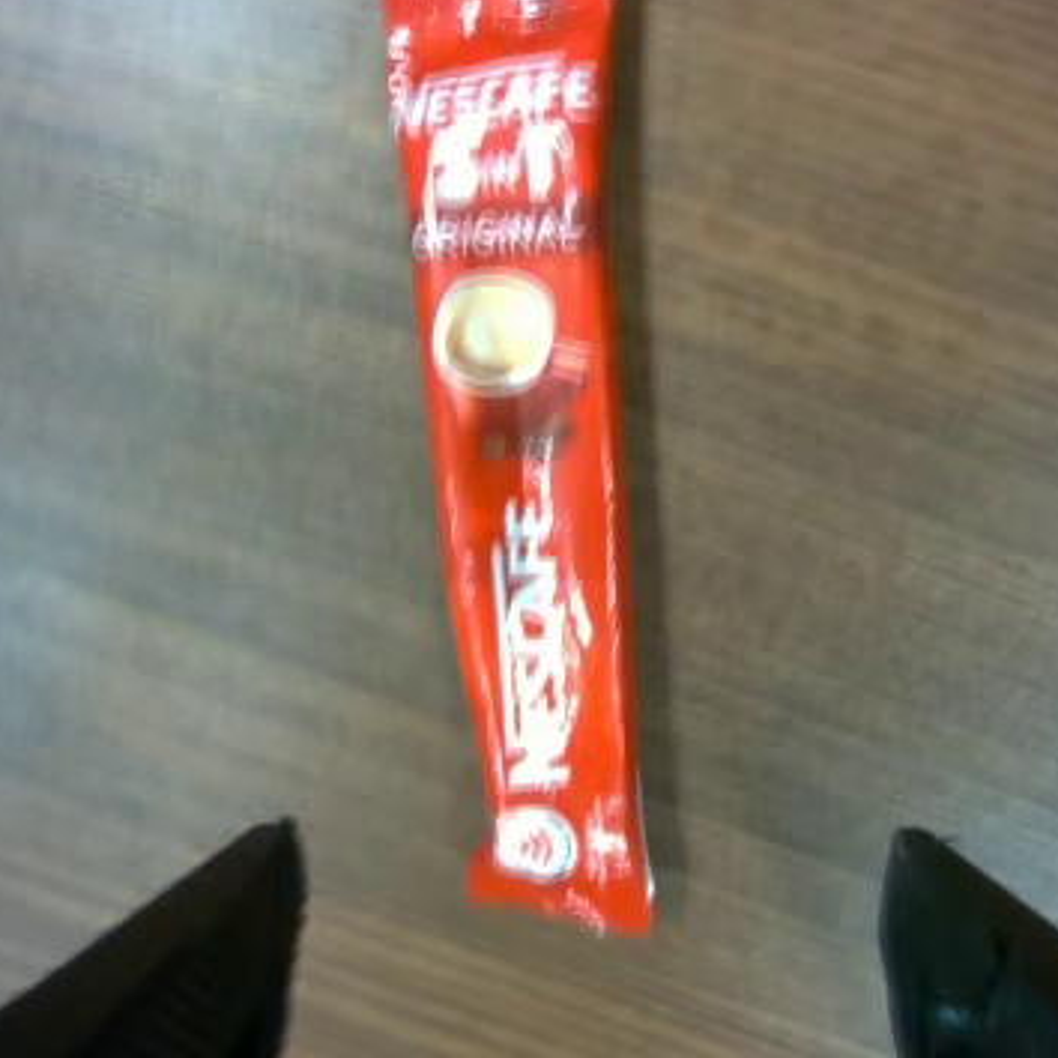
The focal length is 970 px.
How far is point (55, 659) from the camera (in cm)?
18.2
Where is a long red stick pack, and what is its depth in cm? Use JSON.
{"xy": [497, 43], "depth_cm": 13.6}
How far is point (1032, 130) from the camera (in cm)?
13.2
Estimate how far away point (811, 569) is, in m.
0.155
